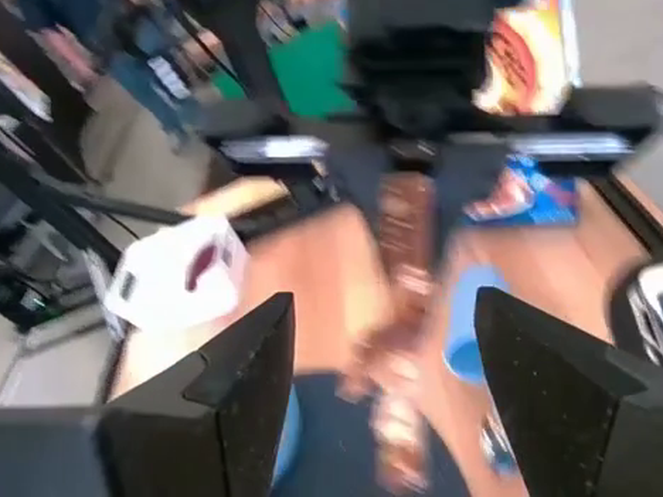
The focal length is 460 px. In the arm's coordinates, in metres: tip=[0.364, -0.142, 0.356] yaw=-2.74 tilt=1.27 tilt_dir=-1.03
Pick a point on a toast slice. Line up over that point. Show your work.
Toast slice: at (404, 271)
Going straight down, the gripper lands: below the image
Error right in the image ≈ 0.002 m
Error up in the image ≈ 0.047 m
Image right, in the arm's axes = (cos(yaw), sin(yaw)) = (cos(-2.74), sin(-2.74)) = (-0.920, -0.391)
Image up, in the arm's axes = (-sin(yaw), cos(yaw)) = (0.391, -0.920)
Move = error right × image right + error up × image up = 0.002 × (-0.920, -0.391) + 0.047 × (0.391, -0.920) = (0.017, -0.044) m
Goal = tip + move = (0.364, -0.142) + (0.017, -0.044) = (0.381, -0.186) m
Length of the move = √(0.017² + (-0.044)²) = 0.047 m
Lined up before moving (within 0.02 m)? 0.047 ≥ 0.02, so no
